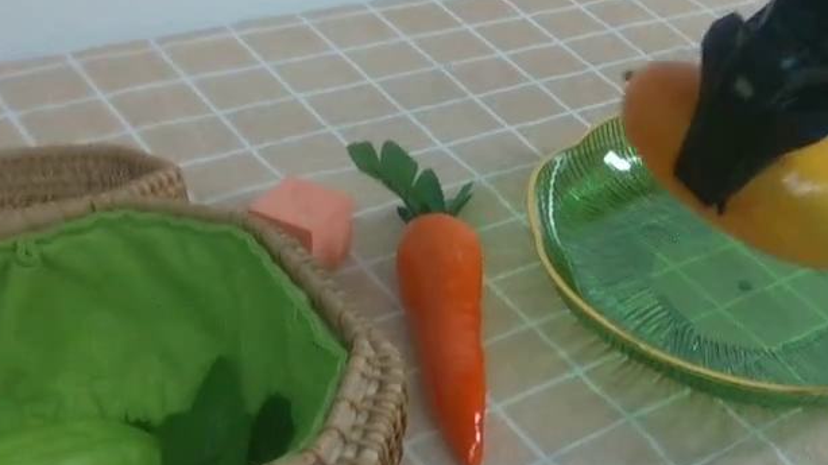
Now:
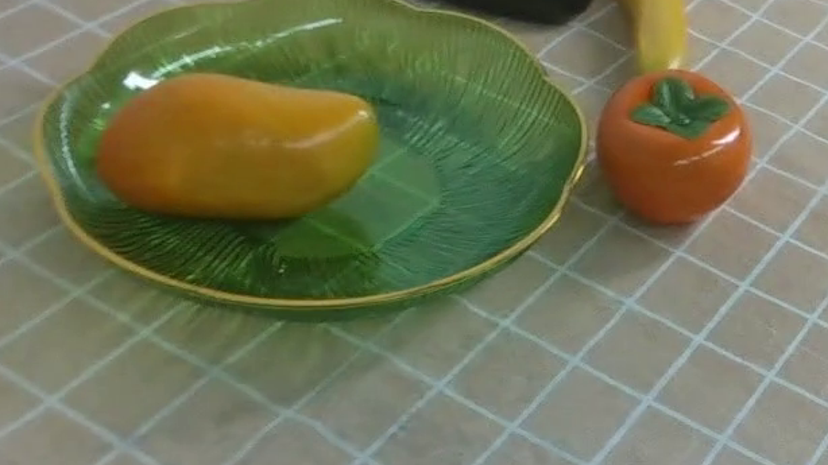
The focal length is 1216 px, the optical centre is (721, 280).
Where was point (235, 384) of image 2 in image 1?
[643, 434]
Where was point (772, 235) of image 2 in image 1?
out of view
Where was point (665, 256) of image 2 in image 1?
out of view
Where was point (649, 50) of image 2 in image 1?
out of view
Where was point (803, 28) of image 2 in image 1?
out of view
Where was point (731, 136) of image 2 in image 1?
out of view
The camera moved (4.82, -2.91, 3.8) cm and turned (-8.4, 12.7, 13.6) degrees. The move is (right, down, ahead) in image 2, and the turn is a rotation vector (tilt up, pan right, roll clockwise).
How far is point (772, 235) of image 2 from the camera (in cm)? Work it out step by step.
Match in image 1: out of view, so can't triangulate
Depth ≈ 60.6 cm
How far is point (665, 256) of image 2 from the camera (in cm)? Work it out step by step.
Match in image 1: out of view, so can't triangulate
Depth ≈ 58.0 cm
